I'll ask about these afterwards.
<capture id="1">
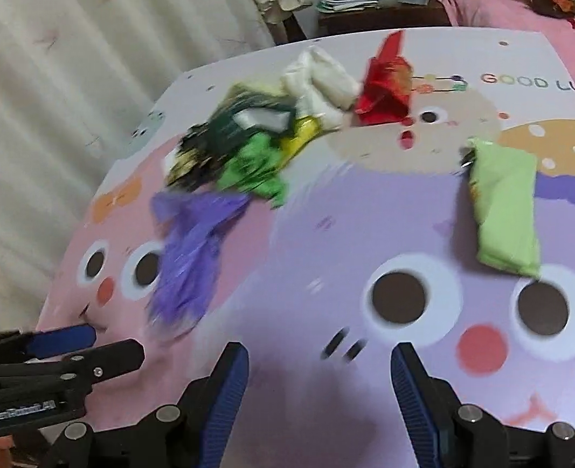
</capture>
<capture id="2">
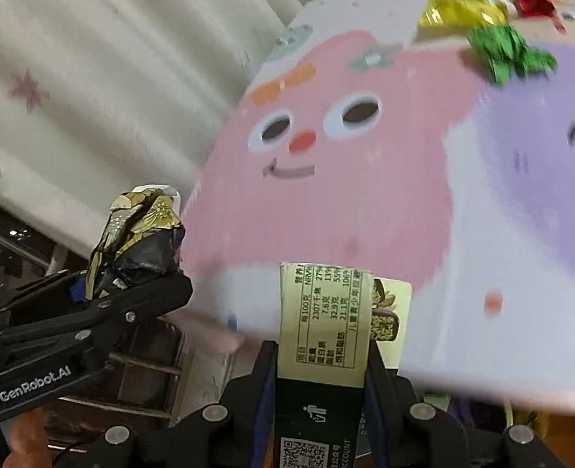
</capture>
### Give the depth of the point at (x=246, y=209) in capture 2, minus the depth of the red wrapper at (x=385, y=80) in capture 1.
6.8 cm.

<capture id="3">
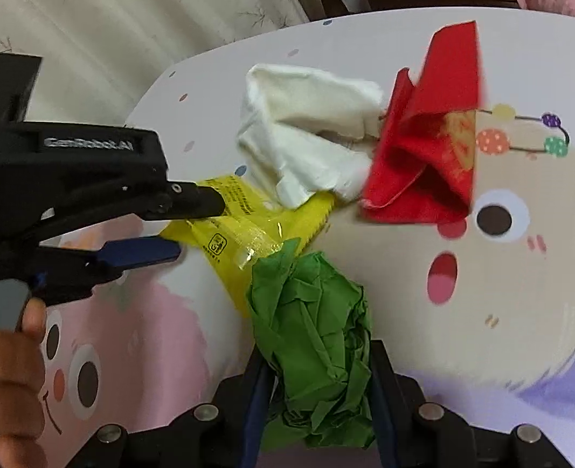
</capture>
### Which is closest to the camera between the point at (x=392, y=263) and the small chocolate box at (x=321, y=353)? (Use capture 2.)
The small chocolate box at (x=321, y=353).

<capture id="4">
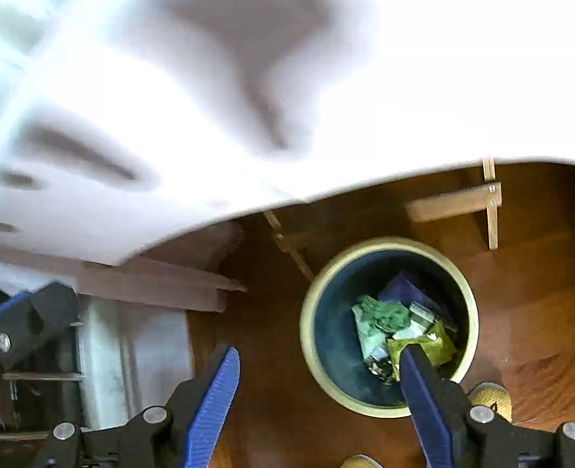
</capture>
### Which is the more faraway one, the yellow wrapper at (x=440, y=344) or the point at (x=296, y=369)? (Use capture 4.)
The point at (x=296, y=369).

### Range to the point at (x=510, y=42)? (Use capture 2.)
22.5 cm.

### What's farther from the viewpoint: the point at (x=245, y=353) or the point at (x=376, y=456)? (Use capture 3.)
The point at (x=245, y=353).

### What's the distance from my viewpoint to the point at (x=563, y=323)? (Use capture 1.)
14.6 cm.

